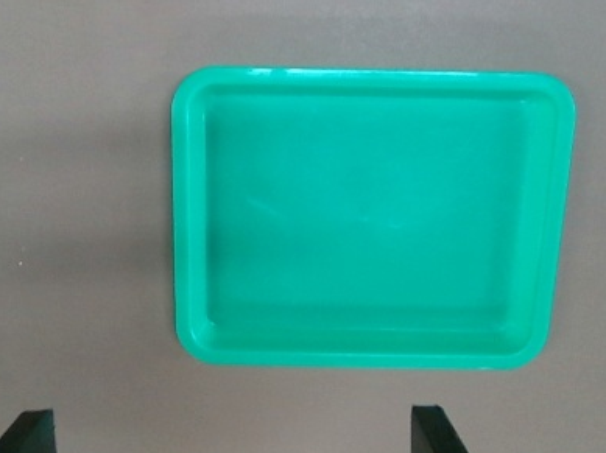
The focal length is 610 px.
Looking down from my wrist, is the green tray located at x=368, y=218 off to my left?

no

Would a 0.2 metres advance of the TCP along its approach vector fall short of the green tray?

yes

